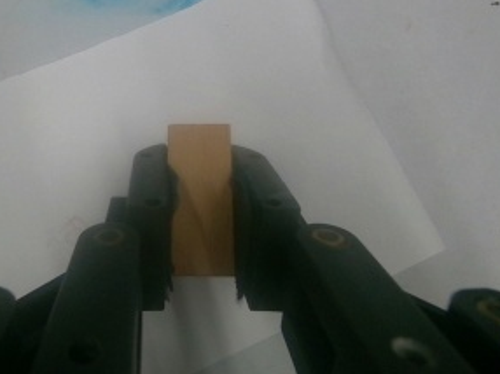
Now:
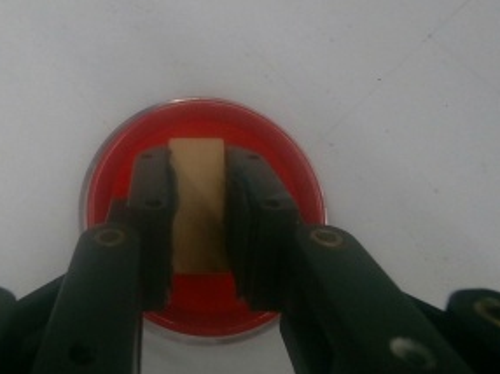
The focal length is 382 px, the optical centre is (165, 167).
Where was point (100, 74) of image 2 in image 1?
out of view
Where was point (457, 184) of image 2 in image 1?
out of view
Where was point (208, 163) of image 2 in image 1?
moved
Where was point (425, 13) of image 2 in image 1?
out of view
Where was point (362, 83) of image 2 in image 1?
out of view
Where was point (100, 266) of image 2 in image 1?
on the gripper
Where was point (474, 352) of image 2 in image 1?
on the gripper
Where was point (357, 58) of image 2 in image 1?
out of view
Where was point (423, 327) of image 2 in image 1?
on the gripper
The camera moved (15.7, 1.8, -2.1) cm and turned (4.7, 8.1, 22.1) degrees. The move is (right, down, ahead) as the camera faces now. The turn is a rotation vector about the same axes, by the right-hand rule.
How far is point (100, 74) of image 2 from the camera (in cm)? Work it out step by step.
In image 1: out of view, so can't triangulate
Depth ≈ 14.9 cm
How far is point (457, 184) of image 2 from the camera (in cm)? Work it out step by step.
In image 1: out of view, so can't triangulate
Depth ≈ 14.4 cm
